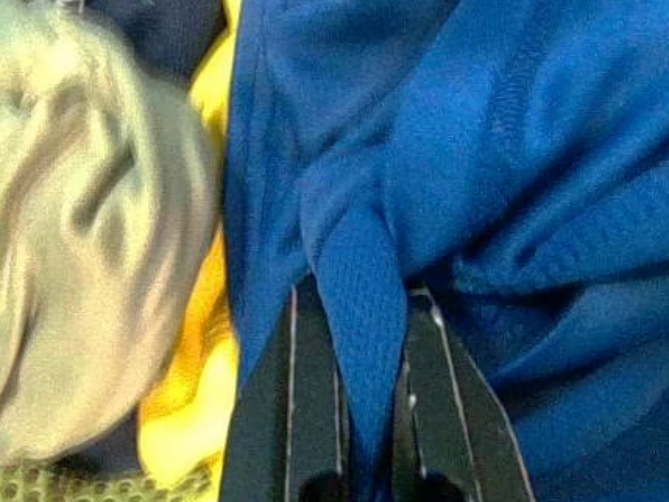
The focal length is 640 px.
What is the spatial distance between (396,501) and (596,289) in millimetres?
46

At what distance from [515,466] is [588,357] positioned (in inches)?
1.47

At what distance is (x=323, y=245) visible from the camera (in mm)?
94

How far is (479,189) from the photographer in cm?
9.6

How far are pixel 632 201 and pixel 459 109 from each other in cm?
2.9

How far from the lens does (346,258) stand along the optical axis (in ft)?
0.293

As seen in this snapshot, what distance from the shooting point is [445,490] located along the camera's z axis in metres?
0.071

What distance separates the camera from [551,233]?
98 mm

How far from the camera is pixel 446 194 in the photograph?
0.096 metres

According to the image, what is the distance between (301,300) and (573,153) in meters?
0.047

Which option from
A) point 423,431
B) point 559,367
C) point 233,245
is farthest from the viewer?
point 233,245

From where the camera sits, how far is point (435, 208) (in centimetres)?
9.6

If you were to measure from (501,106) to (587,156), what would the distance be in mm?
15

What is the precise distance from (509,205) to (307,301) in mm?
35

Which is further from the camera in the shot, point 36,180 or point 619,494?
point 36,180

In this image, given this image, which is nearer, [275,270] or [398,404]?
[398,404]

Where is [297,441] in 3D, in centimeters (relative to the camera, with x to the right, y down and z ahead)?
(-0.4, 2.1, 7.3)

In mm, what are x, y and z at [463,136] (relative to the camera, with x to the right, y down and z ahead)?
(20, -17, 96)

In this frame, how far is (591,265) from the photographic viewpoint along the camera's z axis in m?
0.095

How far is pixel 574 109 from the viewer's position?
0.097m

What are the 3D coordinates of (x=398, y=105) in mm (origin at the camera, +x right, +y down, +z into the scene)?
(11, -25, 107)

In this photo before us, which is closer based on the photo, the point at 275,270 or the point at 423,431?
the point at 423,431

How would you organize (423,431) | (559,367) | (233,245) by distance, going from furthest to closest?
(233,245), (559,367), (423,431)
